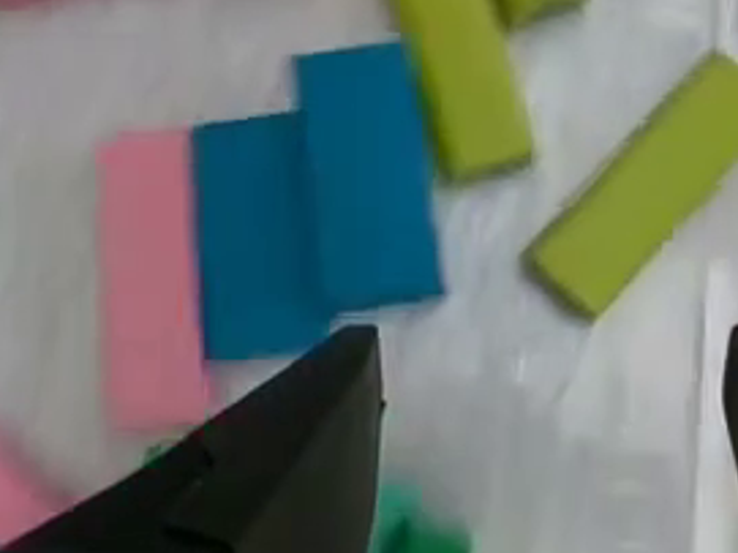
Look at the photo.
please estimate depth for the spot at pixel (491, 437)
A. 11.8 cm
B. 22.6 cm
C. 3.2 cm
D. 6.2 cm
B
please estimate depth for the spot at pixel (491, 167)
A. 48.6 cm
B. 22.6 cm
B
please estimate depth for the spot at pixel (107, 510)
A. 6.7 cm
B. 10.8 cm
A
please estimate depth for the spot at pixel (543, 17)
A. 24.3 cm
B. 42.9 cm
A
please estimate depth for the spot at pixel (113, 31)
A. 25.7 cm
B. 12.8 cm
A
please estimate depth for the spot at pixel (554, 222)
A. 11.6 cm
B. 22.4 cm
B
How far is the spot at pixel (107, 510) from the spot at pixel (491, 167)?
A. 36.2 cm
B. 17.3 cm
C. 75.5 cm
B
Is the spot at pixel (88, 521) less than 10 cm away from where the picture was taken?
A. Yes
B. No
A
